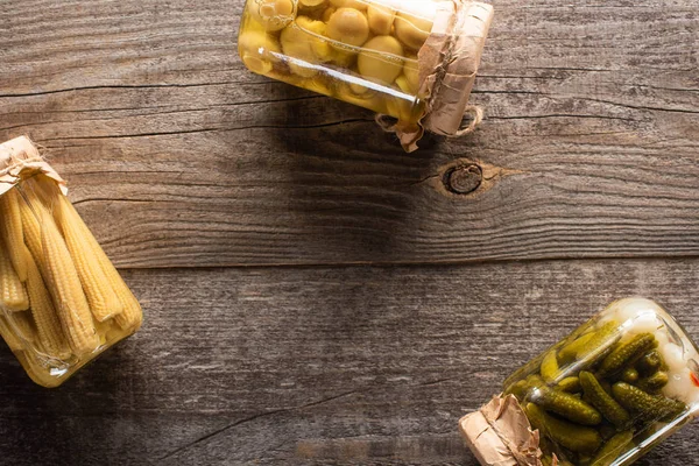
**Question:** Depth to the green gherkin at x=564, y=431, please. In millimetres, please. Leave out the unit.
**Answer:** 611

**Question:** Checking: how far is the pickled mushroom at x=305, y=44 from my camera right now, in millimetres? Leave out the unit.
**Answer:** 600

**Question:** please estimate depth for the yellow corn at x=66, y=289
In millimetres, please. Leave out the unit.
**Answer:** 613

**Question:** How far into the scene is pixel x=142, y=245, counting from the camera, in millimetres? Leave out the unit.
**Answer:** 686

